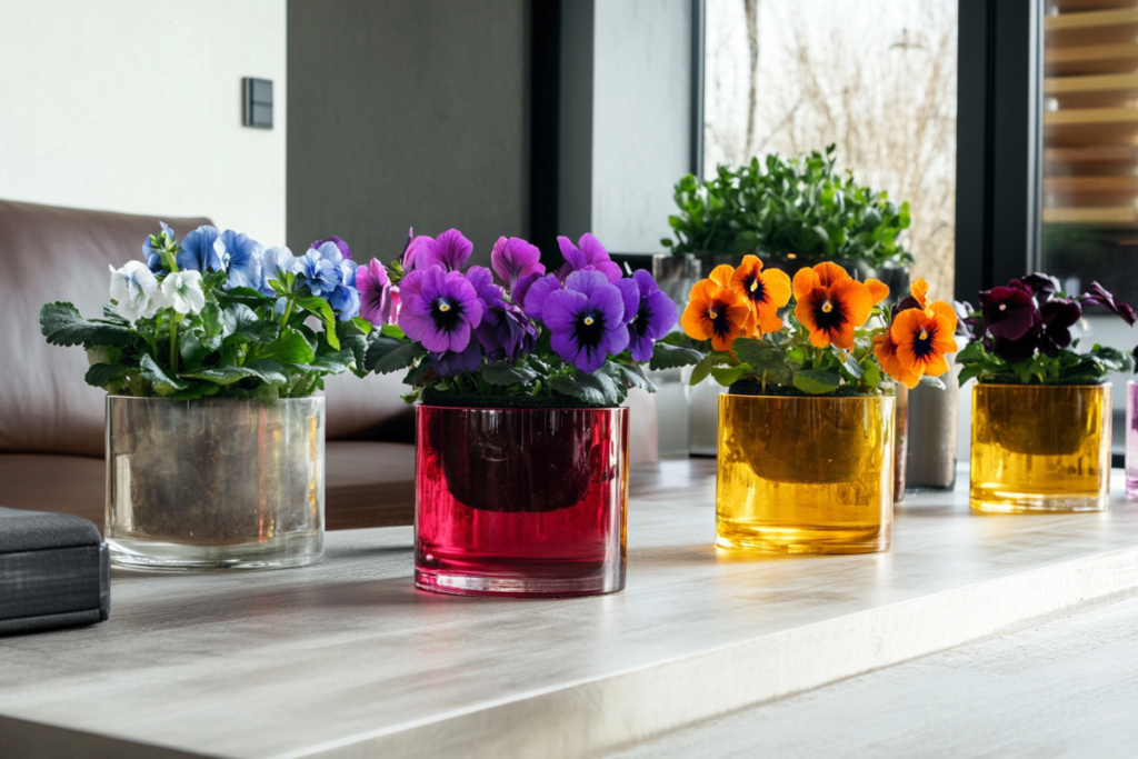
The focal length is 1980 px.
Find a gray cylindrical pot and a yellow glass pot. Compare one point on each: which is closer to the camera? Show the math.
Gray cylindrical pot: pixel (934, 432), depth ≈ 182.3 cm
Yellow glass pot: pixel (805, 475), depth ≈ 130.5 cm
Depths: 130.5 < 182.3
Closer: yellow glass pot
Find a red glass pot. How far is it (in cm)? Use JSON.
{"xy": [520, 500], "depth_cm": 110.3}
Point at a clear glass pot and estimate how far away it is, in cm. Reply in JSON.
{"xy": [216, 482], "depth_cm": 117.7}
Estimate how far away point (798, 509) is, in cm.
131.3
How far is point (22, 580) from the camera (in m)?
1.01
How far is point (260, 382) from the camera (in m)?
1.19
